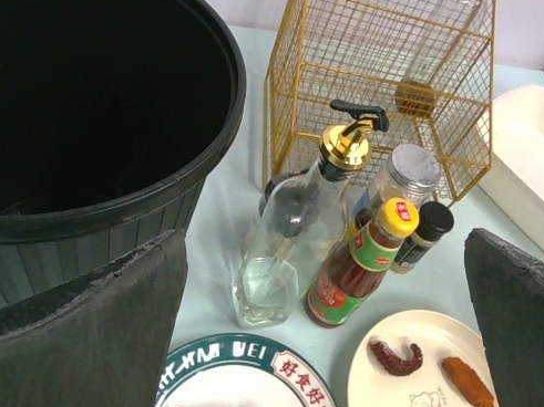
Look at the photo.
**Suppose the right side of the image were blacked out. Would the bottle at (355, 268) be hidden? Format: JSON**
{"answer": "yes"}

**If the black-lidded jar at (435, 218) and the gold pourer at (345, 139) were packed into a tray keeping their left-to-right order from the photo, which end would the black-lidded jar go in, left or right? Format: JSON**
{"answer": "right"}

**If the gripper ignored the item closer to the image's top edge, which of the bottle at (355, 268) or the gold pourer would it pick? Format: JSON**
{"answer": "the bottle"}

**If you stood in front of the camera looking at it, would the cap at (397, 212) be on your left? Format: JSON**
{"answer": "yes"}

**Moving rightward in the image from the gold pourer, is the gripper heading away from or toward the black-lidded jar? Format: JSON**
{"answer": "toward"}

**If you cropped rows off the top of the photo one at a time, which of the gold pourer or the bottle at (355, 268) would disappear first? Format: JSON**
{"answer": "the gold pourer"}

